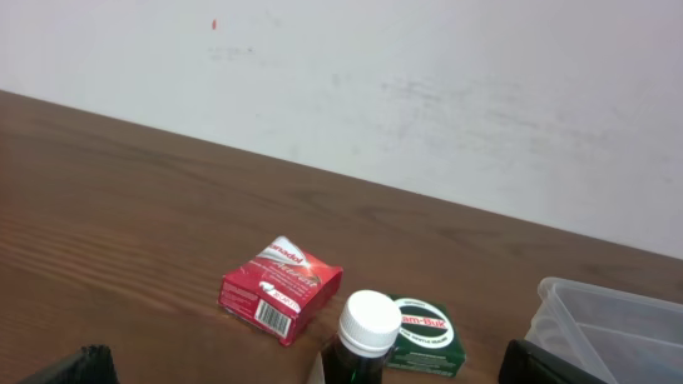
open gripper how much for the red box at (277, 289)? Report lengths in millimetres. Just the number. 71
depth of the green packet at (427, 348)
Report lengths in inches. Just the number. 12.4
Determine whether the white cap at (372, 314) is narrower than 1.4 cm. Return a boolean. false
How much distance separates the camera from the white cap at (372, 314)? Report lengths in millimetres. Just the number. 204
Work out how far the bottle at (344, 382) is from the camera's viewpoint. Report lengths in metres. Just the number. 0.214
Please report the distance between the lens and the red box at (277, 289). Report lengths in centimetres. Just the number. 31.8
